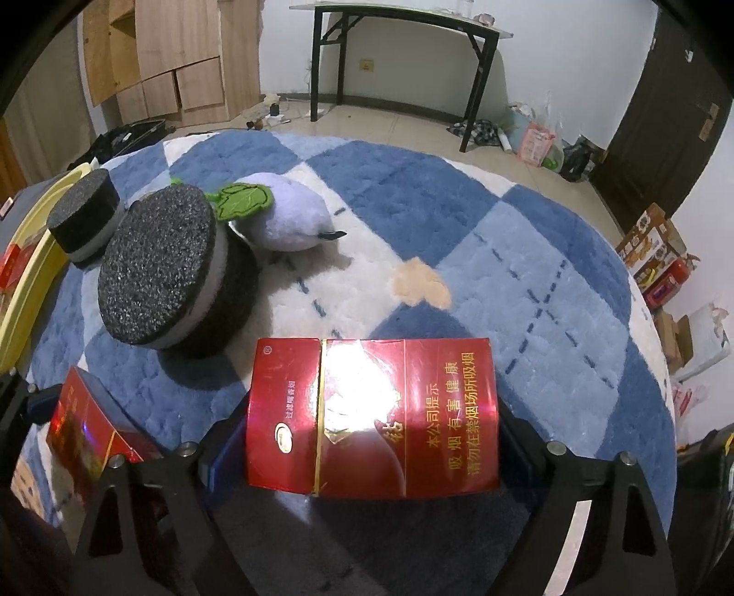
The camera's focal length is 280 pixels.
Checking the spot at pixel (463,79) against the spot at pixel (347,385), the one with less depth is the spot at pixel (347,385).
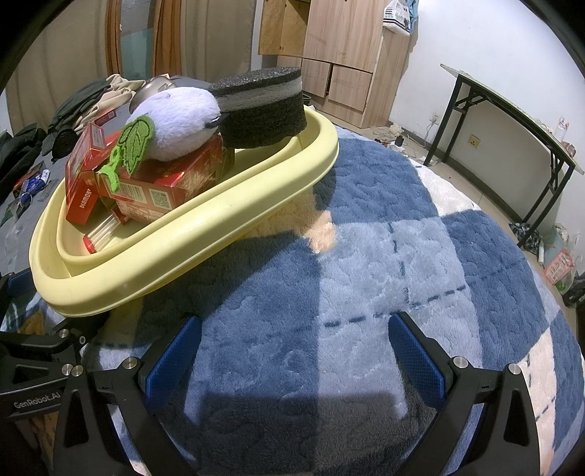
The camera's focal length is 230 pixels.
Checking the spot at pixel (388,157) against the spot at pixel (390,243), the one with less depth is the spot at pixel (390,243).
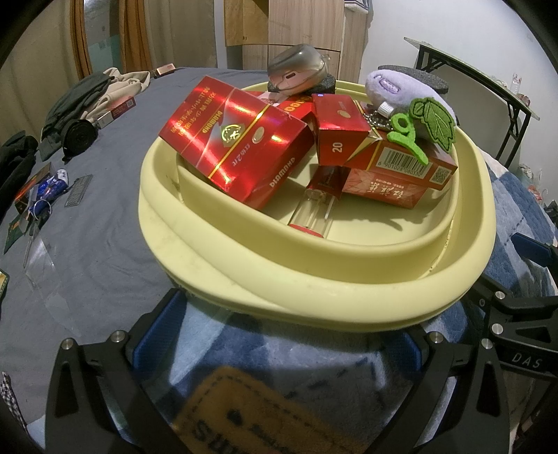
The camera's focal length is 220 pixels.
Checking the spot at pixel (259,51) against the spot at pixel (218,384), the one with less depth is the spot at pixel (218,384).
